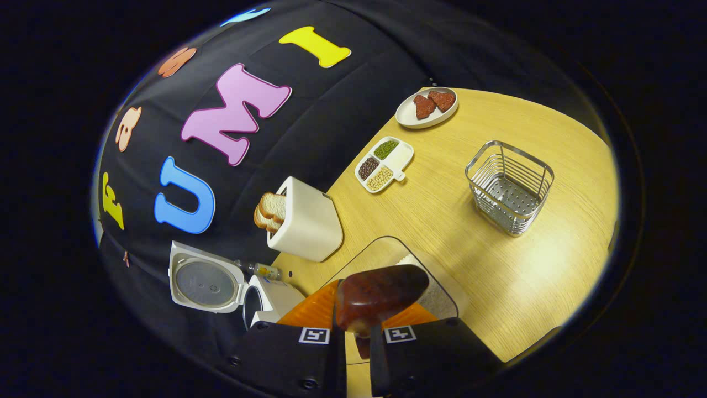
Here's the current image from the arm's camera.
quick check: the surface at (289,214) or the container located at (439,301) closer to cam? Reply in plain English.
=> That's the container located at (439,301).
Is the surface at (477,100) set back farther from the camera than the cooker located at (221,284)? Reply YES or NO.
=> NO.
How far is the surface at (446,90) from me, looking through this camera, in centimetres? Reply in plain English.
=> Its depth is about 35.2 cm.
How much distance separates the camera from the surface at (443,160), in centimetres? Reply in plain English.
=> I'd say 32.8 cm.
Which of these two is further from the camera: the surface at (460,148), the surface at (408,167)? Reply in plain English.
=> Farther: the surface at (408,167)
